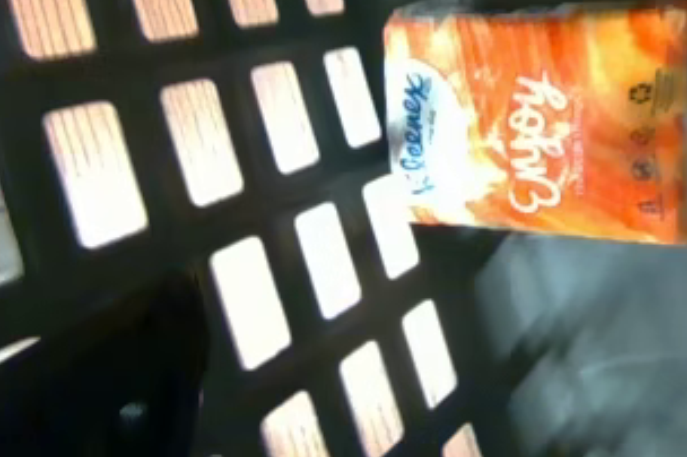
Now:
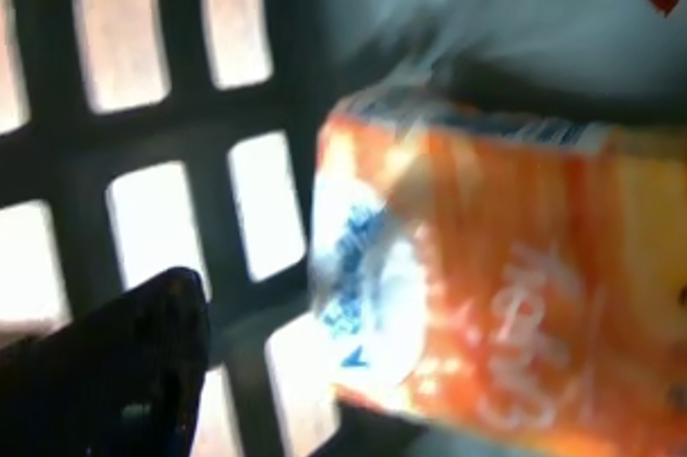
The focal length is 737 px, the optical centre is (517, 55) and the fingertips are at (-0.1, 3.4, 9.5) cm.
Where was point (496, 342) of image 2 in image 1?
[514, 148]
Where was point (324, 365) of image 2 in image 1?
[403, 198]
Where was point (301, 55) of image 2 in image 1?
out of view
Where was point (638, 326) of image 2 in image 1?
[607, 121]
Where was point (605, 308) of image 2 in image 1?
[583, 112]
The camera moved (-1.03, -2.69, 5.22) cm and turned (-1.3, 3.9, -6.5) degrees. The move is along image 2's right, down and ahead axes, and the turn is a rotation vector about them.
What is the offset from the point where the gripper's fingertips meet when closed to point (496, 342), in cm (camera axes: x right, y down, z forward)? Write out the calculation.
Match in image 1: (514, 148)
Lens distortion: small
Without the rotation = (514, 148) rotated by (1.3, -3.9, 6.5) degrees = (454, 128)
Shift in y = 128 - 342 = -214 px
Pixels from centre = 128 - 55 = 73 px
Depth = (focal length · move down - pixels from centre · move ahead) / shift = (737 · (-2.69) - 73 · 5.22) / (-214) = (-1982.53 - 381.06) / (-214) = -2363.59 / (-214) = 11.0 cm
Right of the camera = (x - centre x) · depth / focal length = (496 - 517) · 11.0 / 737 = -0.3 cm
Down from the camera = (y - centre y) · depth / focal length = (342 - 55) · 11.0 / 737 = 4.3 cm
From the fingertips = (right, down, depth) - fingertips = (-0.3, 4.3, 11.0) - (-0.1, 3.4, 9.5) = (-0.2, 0.9, 1.5) cm
Would the fingertips close on that exact spot? maybe
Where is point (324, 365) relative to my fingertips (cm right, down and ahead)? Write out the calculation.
Match in image 1: (403, 198)
Lens distortion: small
Without the rotation = (403, 198) rotated by (1.3, -3.9, 6.5) degrees = (337, 166)
Shift in y = 166 - 365 = -199 px
Pixels from centre = 166 - 55 = 111 px
Depth = (focal length · move down - pixels from centre · move ahead) / shift = (737 · (-2.69) - 111 · 5.22) / (-199) = (-1982.53 - 579.42) / (-199) = -2561.95 / (-199) = 12.9 cm
Right of the camera = (x - centre x) · depth / focal length = (324 - 517) · 12.9 / 737 = -3.4 cm
Down from the camera = (y - centre y) · depth / focal length = (365 - 55) · 12.9 / 737 = 5.4 cm
From the fingertips = (right, down, depth) - fingertips = (-3.4, 5.4, 12.9) - (-0.1, 3.4, 9.5) = (-3.3, 2.0, 3.4) cm
Would the fingertips close on that exact spot? no
